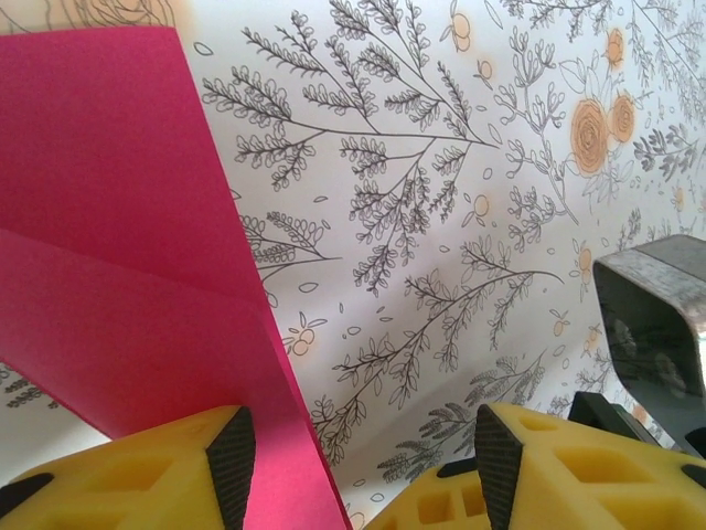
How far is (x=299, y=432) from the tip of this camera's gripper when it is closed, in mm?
22

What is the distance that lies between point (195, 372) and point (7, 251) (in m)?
0.039

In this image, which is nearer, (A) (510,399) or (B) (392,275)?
(B) (392,275)

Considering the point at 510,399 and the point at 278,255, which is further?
the point at 510,399

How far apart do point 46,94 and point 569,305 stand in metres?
0.234

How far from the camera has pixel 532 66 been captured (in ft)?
0.633

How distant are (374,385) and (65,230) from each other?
0.358ft

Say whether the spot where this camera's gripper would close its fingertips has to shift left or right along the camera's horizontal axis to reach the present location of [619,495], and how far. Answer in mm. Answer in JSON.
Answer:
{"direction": "right", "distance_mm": 34}

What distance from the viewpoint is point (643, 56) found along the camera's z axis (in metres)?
0.259

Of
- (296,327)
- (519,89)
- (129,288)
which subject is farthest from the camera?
(519,89)

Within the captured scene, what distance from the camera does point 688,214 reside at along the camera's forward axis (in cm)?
32.2

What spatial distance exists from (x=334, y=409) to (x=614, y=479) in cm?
9.0

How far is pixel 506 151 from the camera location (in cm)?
18.7

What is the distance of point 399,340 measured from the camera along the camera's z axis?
0.518ft

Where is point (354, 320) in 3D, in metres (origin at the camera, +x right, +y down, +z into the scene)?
(-0.001, 0.018, 0.145)

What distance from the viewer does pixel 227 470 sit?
3.10 inches

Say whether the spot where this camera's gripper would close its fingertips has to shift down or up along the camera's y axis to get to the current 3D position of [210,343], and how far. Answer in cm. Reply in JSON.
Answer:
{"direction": "up", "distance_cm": 1.8}

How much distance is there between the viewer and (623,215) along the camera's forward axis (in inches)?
10.17

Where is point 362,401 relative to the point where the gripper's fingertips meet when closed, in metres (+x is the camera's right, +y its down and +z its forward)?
(0.000, 0.013, 0.056)

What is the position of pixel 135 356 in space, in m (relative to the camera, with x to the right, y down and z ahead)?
(-0.043, 0.017, 0.082)

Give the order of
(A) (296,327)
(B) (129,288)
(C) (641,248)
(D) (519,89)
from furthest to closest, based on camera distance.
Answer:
(D) (519,89), (A) (296,327), (C) (641,248), (B) (129,288)

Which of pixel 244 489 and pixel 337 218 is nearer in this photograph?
pixel 244 489

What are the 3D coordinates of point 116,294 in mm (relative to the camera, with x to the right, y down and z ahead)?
(-44, 5, 77)

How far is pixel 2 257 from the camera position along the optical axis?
68 mm

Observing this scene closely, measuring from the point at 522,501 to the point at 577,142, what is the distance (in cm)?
20.1

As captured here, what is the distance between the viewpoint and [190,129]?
84 mm

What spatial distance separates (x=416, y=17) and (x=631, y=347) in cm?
12.7
